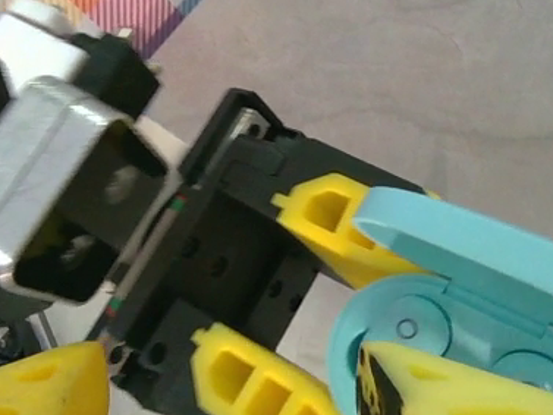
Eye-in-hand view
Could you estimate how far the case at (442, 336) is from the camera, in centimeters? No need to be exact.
13 centimeters

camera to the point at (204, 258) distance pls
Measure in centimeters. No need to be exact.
17 centimeters

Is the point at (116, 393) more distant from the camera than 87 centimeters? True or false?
False

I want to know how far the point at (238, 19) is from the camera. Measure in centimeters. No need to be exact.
63 centimeters

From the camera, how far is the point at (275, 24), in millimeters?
588 millimeters

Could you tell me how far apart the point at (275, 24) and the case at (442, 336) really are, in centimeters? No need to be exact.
51 centimeters

